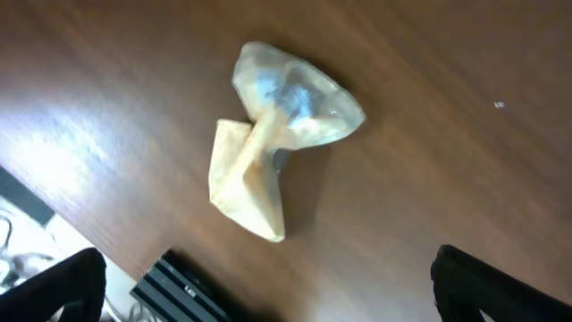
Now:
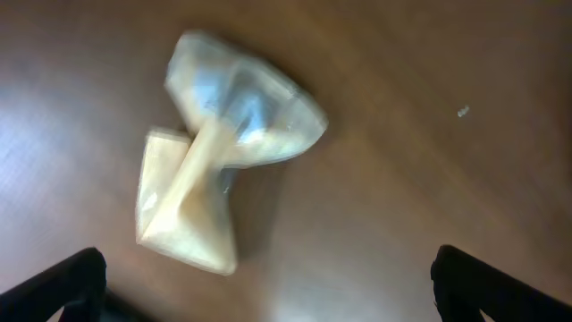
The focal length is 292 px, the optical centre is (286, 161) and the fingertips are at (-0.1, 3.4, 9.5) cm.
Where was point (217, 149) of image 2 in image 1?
[273, 133]
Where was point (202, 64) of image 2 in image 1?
[261, 66]
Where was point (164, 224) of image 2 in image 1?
[231, 191]
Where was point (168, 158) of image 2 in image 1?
[234, 139]
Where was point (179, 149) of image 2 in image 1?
[242, 133]
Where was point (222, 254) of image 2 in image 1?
[274, 222]
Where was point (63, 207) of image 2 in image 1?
[152, 179]
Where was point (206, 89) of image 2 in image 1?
[265, 85]
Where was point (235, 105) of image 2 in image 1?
[288, 98]
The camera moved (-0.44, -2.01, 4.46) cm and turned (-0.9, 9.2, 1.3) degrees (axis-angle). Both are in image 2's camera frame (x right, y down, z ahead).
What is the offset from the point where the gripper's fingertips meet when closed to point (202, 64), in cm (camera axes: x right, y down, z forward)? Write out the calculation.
Same point in image 1: (261, 66)
Lens distortion: small
With the camera's turn undone = (261, 66) rotated by (0.9, -9.2, -1.3) degrees = (210, 59)
Parallax in x = 210 - 202 = 8 px, too small to triangulate
Depth ≈ 22.4 cm
Right of the camera = (x - centre x) × depth / focal length = (202 - 286) × 22.4 / 292 = -6.4 cm
Down from the camera = (y - centre y) × depth / focal length = (64 - 161) × 22.4 / 292 = -7.4 cm
Offset = (right, down, depth) - fingertips = (-6.4, -7.4, 22.4) - (-0.1, 3.4, 9.5) = (-6.3, -10.8, 12.9) cm
Between the fingers? no
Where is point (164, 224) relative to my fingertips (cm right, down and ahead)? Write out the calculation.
Same point in image 1: (231, 191)
Lens distortion: small
With the camera's turn undone = (231, 191) rotated by (0.9, -9.2, -1.3) degrees = (181, 189)
Parallax in y = 189 - 224 = -35 px
Pixels from centre = 189 - 161 = 28 px
Depth = (focal length × move down - pixels from centre × move ahead) / parallax = (292 × (-2.01) - 28 × 4.46) / (-35) = (-586.92 - 124.88) / (-35) = -711.8 / (-35) = 20.3 cm
Right of the camera = (x - centre x) × depth / focal length = (164 - 286) × 20.3 / 292 = -8.5 cm
Down from the camera = (y - centre y) × depth / focal length = (224 - 161) × 20.3 / 292 = 4.4 cm
Offset = (right, down, depth) - fingertips = (-8.5, 4.4, 20.3) - (-0.1, 3.4, 9.5) = (-8.4, 1.0, 10.8) cm
Between the fingers? no
